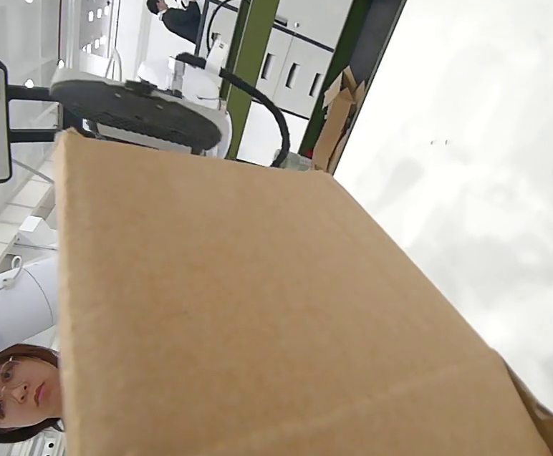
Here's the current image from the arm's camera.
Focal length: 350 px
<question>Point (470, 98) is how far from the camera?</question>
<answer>Roughly 33.2 centimetres from the viewpoint.</answer>
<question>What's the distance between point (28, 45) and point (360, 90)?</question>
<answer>I'd say 609.5 centimetres.</answer>
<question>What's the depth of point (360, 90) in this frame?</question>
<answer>About 96.6 centimetres.</answer>
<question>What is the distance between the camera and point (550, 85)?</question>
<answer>I'd say 24.9 centimetres.</answer>
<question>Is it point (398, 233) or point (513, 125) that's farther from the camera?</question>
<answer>Point (398, 233).</answer>
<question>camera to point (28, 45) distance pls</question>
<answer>The camera is 515.6 centimetres from point (28, 45).</answer>
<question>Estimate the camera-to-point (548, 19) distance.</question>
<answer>Looks like 25.8 centimetres.</answer>
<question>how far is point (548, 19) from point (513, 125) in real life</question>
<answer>Somewhere around 8.7 centimetres.</answer>
